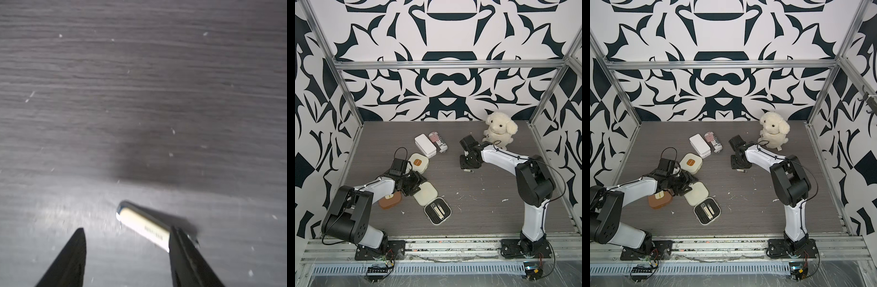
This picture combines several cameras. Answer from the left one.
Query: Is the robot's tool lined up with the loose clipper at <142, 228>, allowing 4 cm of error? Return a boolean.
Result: true
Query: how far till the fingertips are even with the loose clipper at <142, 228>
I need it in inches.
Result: Looks like 0.9 in.
